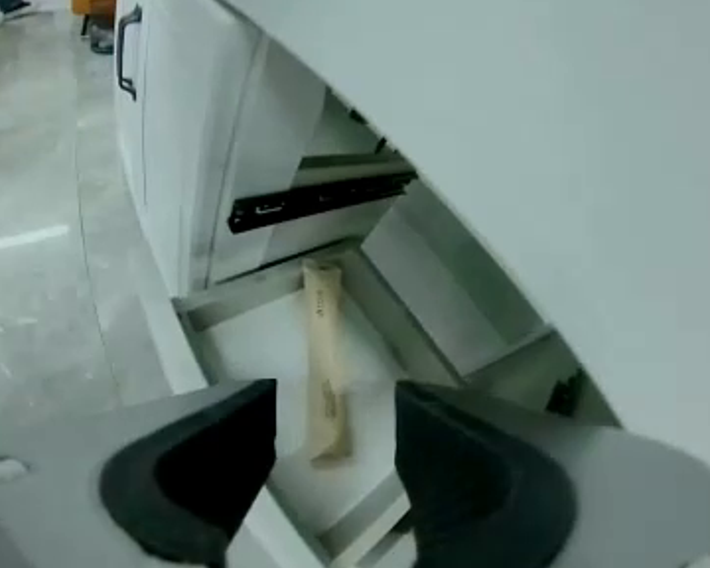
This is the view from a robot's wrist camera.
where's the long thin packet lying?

in the open drawer

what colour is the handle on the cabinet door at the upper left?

the handle is black.

Where along the depth axis is the drawer at x=271, y=324, counting from the camera?

0.311 m

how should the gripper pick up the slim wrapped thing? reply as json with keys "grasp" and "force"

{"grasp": "close the fingers across its narrow width near the middle", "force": "gentle, so the wrapper doesn't crush or tear"}

